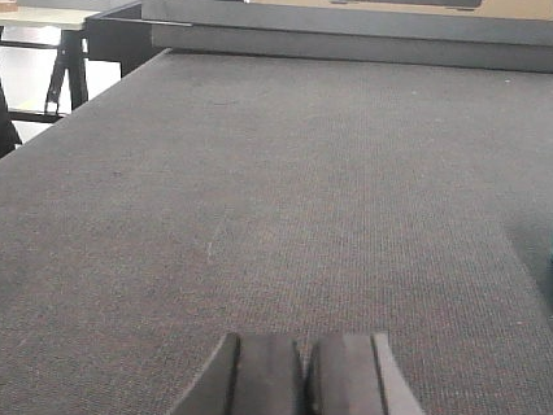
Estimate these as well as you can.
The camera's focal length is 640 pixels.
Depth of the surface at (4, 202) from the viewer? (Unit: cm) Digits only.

50.8

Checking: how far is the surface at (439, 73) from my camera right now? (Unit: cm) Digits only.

92.9

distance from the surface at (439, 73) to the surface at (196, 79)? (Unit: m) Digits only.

0.351

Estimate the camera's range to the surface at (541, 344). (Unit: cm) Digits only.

35.6

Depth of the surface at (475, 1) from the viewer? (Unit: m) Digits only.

0.954

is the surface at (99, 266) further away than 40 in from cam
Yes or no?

no

